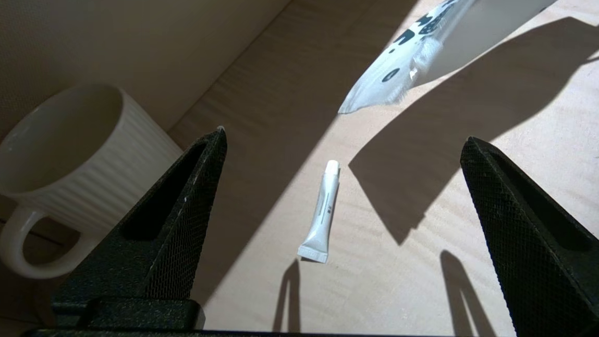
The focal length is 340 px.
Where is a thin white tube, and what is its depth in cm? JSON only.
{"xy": [320, 213], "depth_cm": 24.5}
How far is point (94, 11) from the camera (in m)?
0.25
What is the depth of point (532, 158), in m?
0.23
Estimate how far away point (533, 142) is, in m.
0.24
